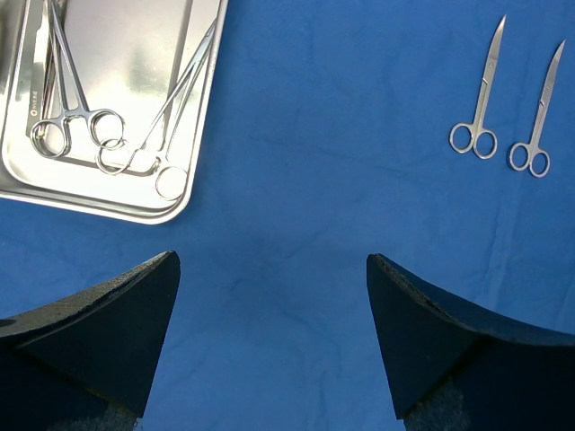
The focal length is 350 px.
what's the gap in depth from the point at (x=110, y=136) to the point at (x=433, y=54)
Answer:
4.4cm
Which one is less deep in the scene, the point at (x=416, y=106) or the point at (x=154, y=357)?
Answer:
the point at (x=154, y=357)
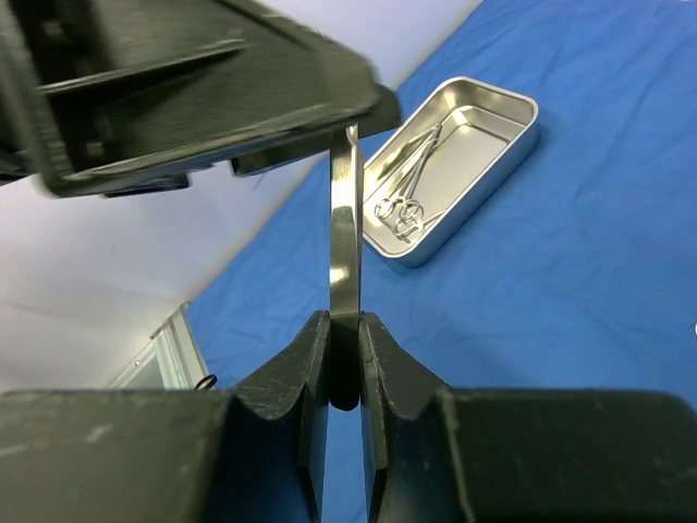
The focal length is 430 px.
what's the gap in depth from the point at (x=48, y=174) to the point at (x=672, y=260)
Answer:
25.2cm
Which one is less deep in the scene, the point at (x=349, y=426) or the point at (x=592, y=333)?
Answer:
the point at (x=592, y=333)
